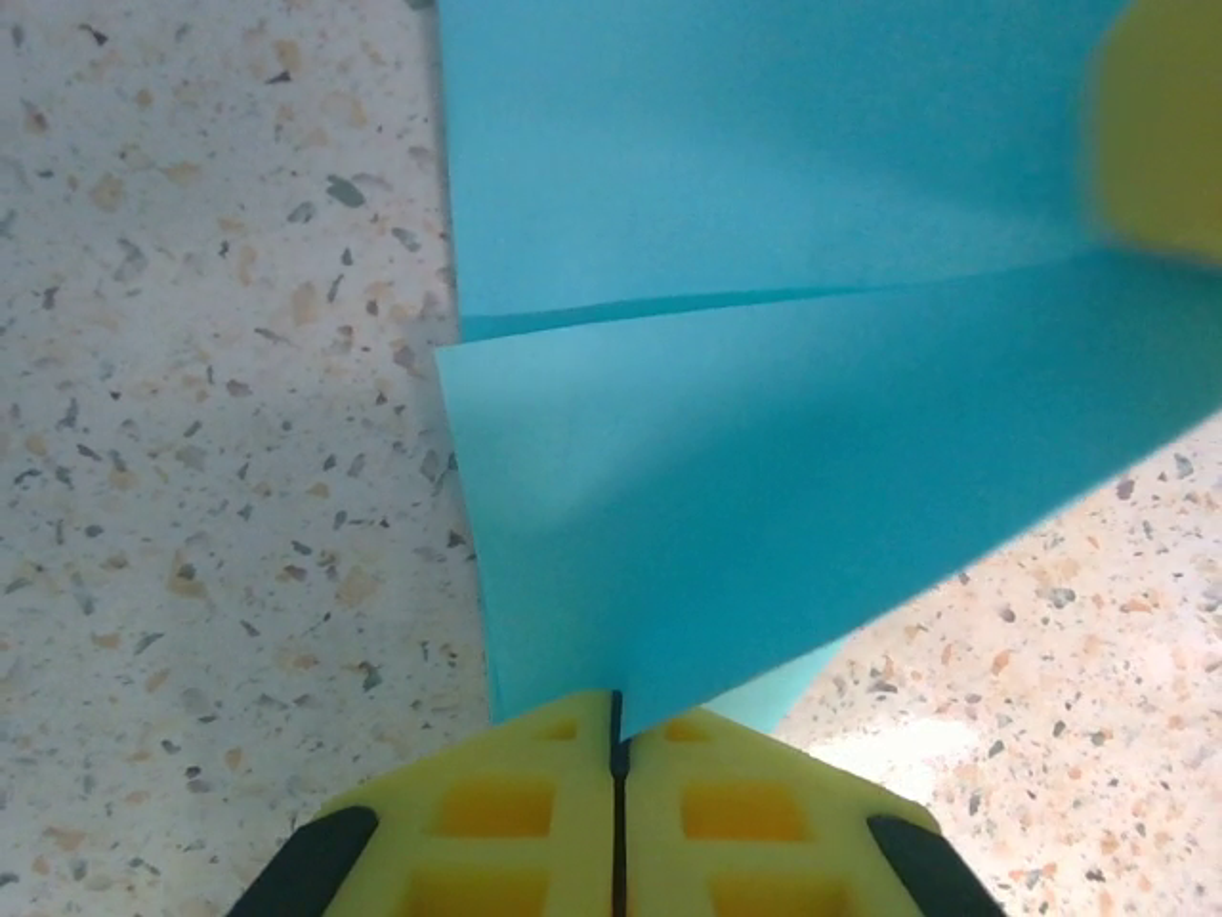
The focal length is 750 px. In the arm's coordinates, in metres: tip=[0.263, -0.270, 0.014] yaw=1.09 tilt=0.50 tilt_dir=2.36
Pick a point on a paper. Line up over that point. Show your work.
Paper: pixel (804, 329)
Where the gripper would land: (615, 717)
Gap right in the image ≈ 0.025 m
Gap up in the image ≈ 0.051 m
Image right, in the arm's axes = (cos(yaw), sin(yaw)) = (cos(1.09), sin(1.09)) = (0.462, 0.887)
Image up, in the arm's axes = (-sin(yaw), cos(yaw)) = (-0.887, 0.462)
Move = gap right × image right + gap up × image up = 0.025 × (0.462, 0.887) + 0.051 × (-0.887, 0.462) = (-0.034, 0.046) m
Target = tip + move = (0.263, -0.270) + (-0.034, 0.046) = (0.229, -0.224) m
Distance to move = √((-0.034)² + 0.046²) = 0.057 m
Lined up before moving (within 0.02 m)? 0.057 ≥ 0.02, so no
